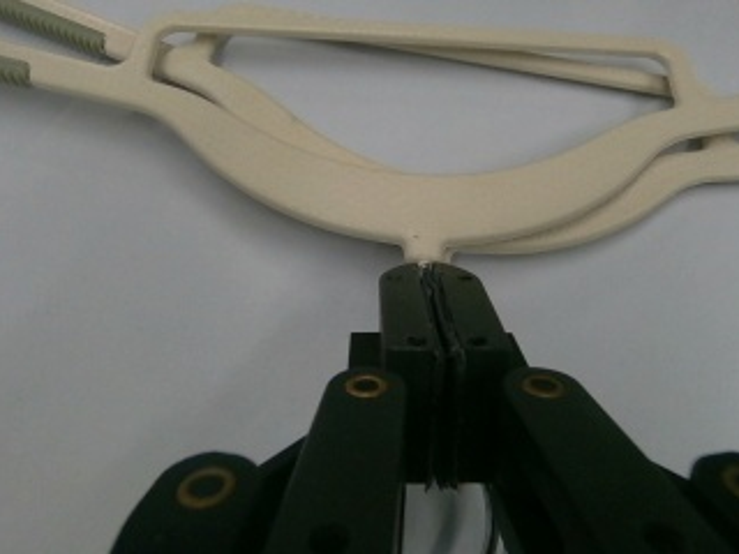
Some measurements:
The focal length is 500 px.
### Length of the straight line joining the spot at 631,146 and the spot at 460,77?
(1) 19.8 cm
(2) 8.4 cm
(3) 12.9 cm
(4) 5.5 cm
4

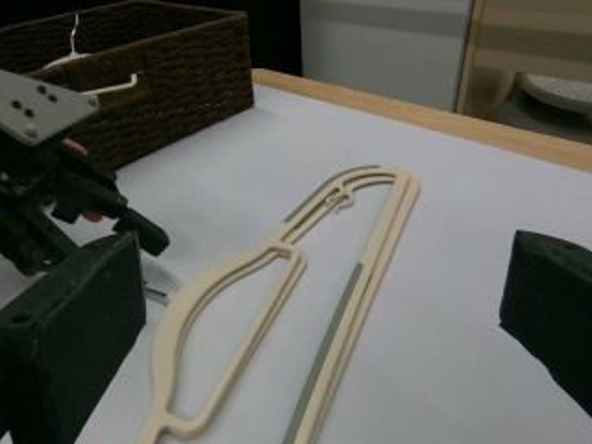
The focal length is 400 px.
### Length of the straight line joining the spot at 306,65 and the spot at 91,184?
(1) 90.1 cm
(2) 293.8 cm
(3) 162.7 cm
3

